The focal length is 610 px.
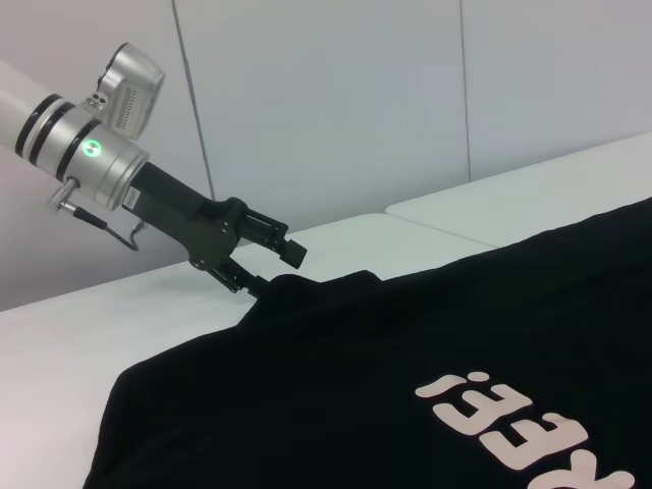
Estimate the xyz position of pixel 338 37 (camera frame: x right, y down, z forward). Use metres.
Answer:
(0.009, -0.282, 0.836)

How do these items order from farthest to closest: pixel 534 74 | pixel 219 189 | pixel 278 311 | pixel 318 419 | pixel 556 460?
pixel 534 74 > pixel 219 189 > pixel 278 311 > pixel 318 419 > pixel 556 460

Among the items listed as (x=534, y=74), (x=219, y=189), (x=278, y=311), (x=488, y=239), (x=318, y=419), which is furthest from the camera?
(x=534, y=74)

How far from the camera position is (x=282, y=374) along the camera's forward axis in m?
0.445

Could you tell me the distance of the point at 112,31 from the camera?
2.389 feet

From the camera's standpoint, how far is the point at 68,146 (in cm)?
49.6

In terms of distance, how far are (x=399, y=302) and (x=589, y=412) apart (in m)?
0.194

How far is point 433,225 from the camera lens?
2.476 feet

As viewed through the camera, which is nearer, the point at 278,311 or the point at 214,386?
the point at 214,386

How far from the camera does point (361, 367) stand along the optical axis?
1.449 feet

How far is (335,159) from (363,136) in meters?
0.053

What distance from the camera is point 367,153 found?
2.936 ft

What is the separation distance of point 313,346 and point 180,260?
393mm

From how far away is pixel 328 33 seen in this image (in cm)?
82.9

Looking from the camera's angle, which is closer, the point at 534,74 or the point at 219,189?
the point at 219,189

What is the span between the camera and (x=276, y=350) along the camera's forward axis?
1.554 ft

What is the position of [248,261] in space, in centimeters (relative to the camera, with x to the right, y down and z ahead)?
(-9.9, 1.7, 72.4)

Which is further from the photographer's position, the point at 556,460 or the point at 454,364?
the point at 454,364

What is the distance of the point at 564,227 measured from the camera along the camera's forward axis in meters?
0.672

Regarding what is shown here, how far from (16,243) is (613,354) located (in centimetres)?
65.2

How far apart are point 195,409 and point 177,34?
20.12 inches

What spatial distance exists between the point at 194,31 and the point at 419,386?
0.551 m

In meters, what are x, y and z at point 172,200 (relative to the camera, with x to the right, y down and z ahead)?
(-0.137, -0.040, 0.531)
